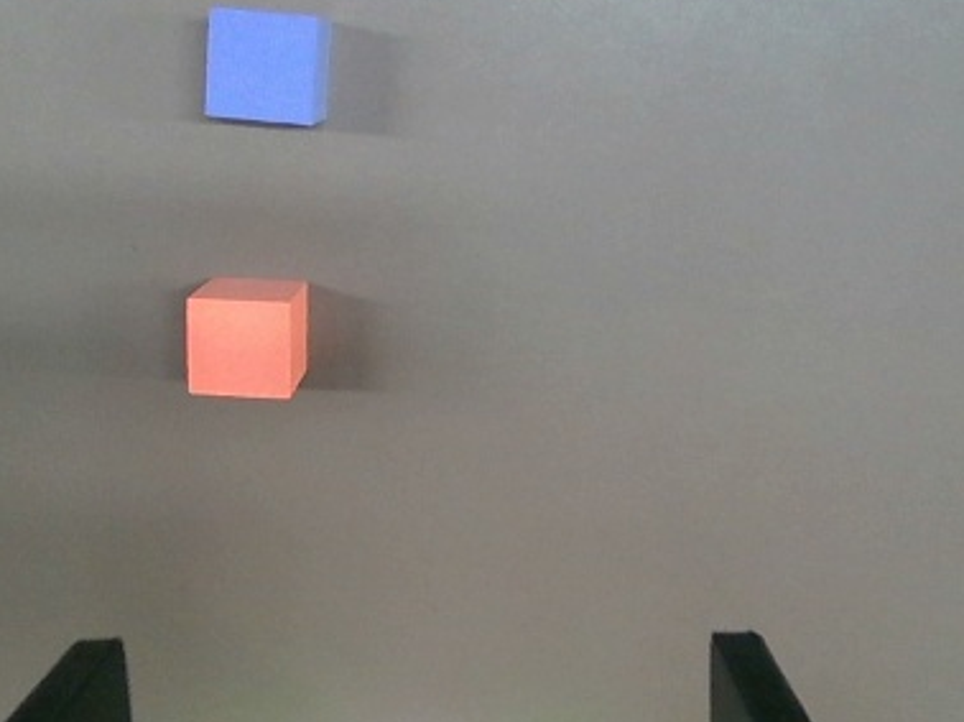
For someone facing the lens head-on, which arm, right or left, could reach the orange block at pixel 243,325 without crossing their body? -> right
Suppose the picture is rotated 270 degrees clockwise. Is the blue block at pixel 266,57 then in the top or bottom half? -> bottom
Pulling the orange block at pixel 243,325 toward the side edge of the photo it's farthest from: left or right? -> right
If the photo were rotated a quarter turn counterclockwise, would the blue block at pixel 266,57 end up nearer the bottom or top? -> bottom
